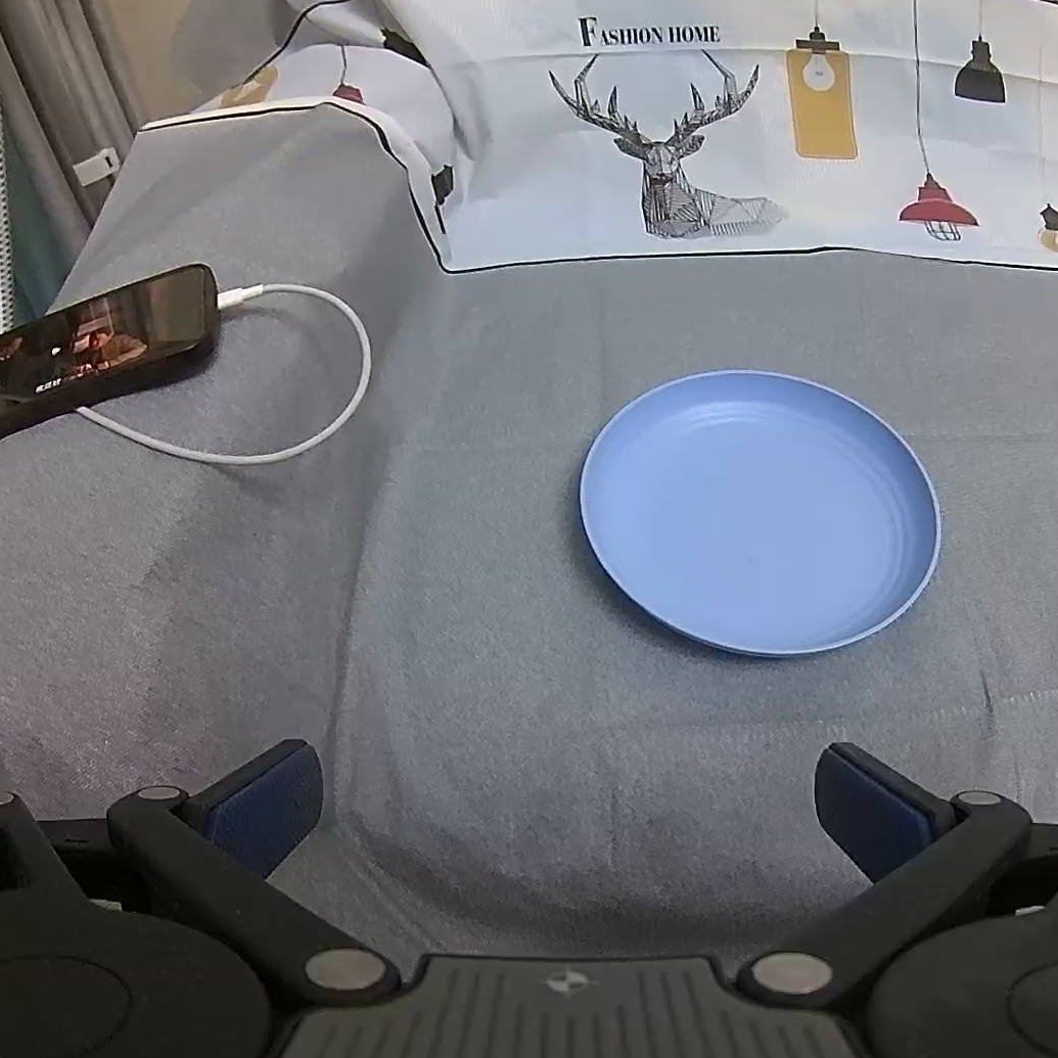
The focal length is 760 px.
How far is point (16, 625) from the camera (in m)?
0.221
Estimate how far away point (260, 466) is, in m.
0.309
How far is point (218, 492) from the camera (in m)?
0.284
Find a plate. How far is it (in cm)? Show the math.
Position in the image: (759, 512)
Opposite edges: (578, 492), (941, 535)
Size in pixels = sqrt((941 - 578)**2 + (535 - 492)**2) = 366 px
True size ~ 19.7 cm
Distance = focal length * true size / size in pixels = 760 * 19.7 / 366 = 40.9 cm
